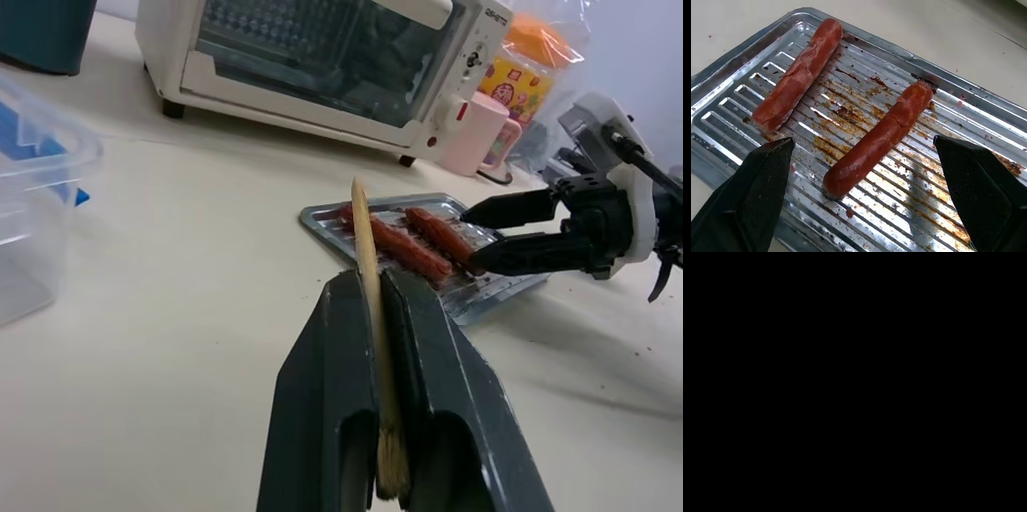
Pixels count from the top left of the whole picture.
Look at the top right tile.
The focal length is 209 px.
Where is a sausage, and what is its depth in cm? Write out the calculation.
Position in the image: (880, 138)
Endpoints: (869, 131), (889, 150)
Apparent span = √((889 - 869)² + (150 - 131)²) = 28 px
Real span ≈ 1.5 cm
Depth = focal length × real span / apparent span = 209 × 1.5 / 28 = 11.2 cm
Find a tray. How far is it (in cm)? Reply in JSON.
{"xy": [738, 52], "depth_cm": 14.5}
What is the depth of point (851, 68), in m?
0.155
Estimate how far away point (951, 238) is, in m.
0.101
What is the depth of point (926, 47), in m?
0.181
